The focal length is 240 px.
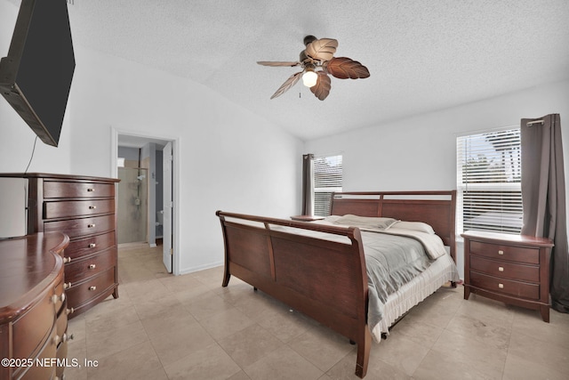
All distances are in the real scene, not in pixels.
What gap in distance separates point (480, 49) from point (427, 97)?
34.8 inches

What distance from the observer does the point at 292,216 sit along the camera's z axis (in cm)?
509

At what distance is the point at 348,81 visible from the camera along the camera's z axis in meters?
3.24

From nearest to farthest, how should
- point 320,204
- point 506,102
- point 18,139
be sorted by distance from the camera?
1. point 18,139
2. point 506,102
3. point 320,204

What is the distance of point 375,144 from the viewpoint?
4.20 m

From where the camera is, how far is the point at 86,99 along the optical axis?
2943 mm

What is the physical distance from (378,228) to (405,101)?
181cm

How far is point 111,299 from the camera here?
2779 mm

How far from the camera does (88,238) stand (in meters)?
2.36

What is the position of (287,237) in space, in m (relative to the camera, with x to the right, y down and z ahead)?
(0.03, 0.42, 2.17)

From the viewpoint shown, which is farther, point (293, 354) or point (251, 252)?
point (251, 252)

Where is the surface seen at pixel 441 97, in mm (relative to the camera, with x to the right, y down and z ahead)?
(2057, -1212, 3176)

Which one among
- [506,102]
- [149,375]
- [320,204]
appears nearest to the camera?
[149,375]

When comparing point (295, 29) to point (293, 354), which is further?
point (295, 29)

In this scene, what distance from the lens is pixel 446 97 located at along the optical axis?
3.16 meters

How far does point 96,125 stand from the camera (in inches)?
118

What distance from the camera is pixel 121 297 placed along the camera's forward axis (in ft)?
9.27

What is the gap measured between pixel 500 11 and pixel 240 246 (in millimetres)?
3239

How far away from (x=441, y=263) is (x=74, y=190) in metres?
3.87

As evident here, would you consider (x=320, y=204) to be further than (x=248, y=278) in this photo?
Yes

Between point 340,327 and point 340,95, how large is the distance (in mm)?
3002

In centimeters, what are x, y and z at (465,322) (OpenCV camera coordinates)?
(169, 124, 226)

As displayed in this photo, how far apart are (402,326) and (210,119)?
376 centimetres
